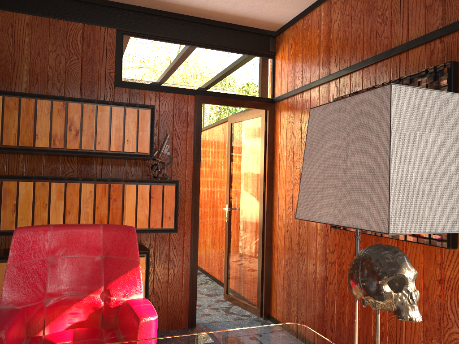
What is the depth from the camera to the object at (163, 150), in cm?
300.7
